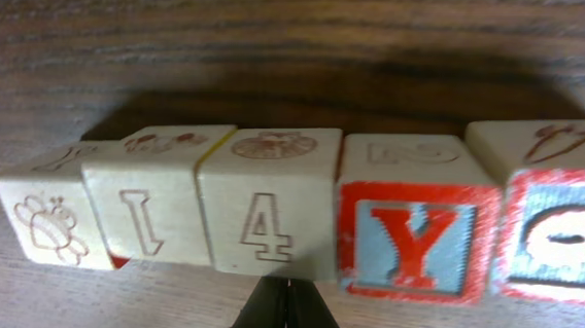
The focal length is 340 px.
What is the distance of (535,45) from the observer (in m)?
0.078

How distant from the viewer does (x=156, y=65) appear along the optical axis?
0.322 ft

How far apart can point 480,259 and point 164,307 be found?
124mm

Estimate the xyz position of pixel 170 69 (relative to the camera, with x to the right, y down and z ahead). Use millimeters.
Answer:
(-36, -28, 98)

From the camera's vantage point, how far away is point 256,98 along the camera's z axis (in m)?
0.096

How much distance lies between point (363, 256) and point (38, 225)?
3.44 inches

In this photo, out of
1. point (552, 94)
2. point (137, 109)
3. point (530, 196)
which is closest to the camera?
point (530, 196)

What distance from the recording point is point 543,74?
0.080m

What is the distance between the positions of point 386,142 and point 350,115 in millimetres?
14

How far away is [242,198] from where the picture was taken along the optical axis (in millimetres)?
73

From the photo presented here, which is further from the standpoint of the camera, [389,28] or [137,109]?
[137,109]

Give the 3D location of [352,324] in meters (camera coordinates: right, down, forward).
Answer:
(0.022, 0.058, 0.122)

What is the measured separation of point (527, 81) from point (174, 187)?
0.088m

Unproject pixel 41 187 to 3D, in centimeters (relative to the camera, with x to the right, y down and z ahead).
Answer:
(-6.5, 0.6, 8.5)

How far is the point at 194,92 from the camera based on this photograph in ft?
0.326

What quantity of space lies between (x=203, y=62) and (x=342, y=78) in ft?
0.131

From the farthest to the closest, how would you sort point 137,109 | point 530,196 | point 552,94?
point 137,109 → point 552,94 → point 530,196

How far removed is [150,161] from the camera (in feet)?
0.253

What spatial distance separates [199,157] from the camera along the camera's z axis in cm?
7.7

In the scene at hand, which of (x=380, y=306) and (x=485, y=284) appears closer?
(x=485, y=284)

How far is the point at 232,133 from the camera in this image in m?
0.094

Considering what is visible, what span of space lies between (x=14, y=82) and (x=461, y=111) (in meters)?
0.141

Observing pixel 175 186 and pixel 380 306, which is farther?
pixel 380 306
